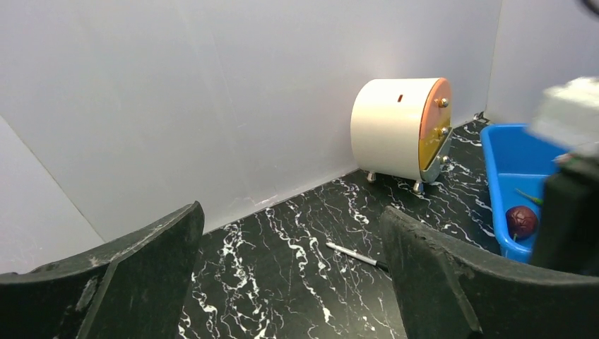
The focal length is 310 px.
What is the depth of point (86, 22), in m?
0.550
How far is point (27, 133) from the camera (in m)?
0.595
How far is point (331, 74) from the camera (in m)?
0.761
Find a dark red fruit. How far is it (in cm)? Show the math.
Position in the image: (520, 217)
Edges: (519, 205), (525, 237)
Span in the image = √((525 - 519)² + (237 - 205)²) = 33 px
True span ≈ 6.0 cm
Distance = focal length × true span / span in the image = 310 × 6.0 / 33 = 56.4 cm
